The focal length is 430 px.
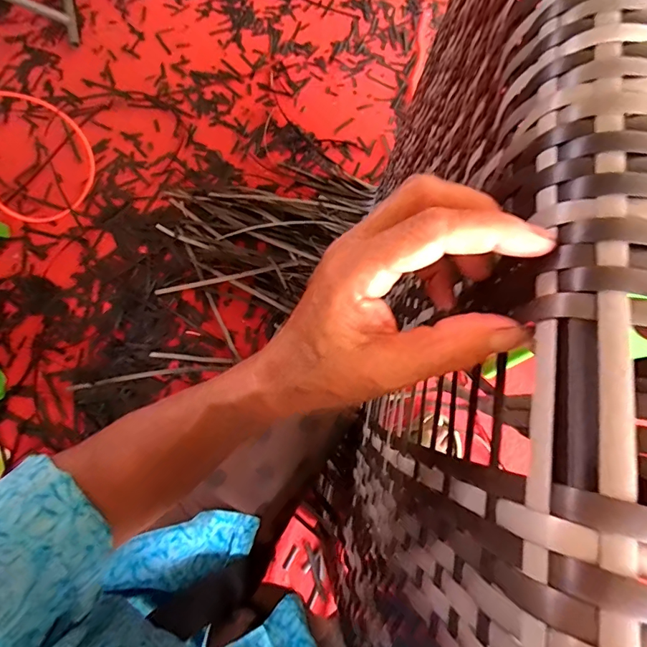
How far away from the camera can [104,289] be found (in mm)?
843

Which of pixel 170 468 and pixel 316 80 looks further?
pixel 316 80

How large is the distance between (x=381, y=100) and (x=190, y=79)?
0.469 metres

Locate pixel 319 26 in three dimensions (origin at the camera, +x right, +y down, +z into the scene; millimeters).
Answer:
(-13, -780, 1022)

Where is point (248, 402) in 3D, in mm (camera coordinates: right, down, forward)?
(-37, 36, 213)

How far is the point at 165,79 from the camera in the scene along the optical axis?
0.934 metres

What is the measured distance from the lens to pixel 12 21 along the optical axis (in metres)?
0.921

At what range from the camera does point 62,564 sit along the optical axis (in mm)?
242

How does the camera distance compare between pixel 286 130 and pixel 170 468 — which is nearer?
pixel 170 468

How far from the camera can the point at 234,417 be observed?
0.738 feet

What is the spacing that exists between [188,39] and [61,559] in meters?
1.149

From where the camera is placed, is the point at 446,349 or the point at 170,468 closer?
the point at 446,349

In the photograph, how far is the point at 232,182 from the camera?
35.36 inches

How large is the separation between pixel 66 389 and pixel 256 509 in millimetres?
544

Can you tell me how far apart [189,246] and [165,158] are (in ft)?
0.756

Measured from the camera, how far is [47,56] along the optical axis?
94.6cm

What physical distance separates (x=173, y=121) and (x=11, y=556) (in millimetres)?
945

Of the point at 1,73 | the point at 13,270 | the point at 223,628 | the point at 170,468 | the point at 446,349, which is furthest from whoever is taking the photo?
the point at 1,73

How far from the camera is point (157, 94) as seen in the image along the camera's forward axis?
934 millimetres

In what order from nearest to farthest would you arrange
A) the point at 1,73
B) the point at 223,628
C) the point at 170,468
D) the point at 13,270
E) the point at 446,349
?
the point at 446,349 → the point at 170,468 → the point at 223,628 → the point at 13,270 → the point at 1,73

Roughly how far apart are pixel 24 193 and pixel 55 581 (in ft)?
3.036

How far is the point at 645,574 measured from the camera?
0.424 ft

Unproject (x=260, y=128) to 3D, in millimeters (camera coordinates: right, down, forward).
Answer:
(-150, -459, 938)
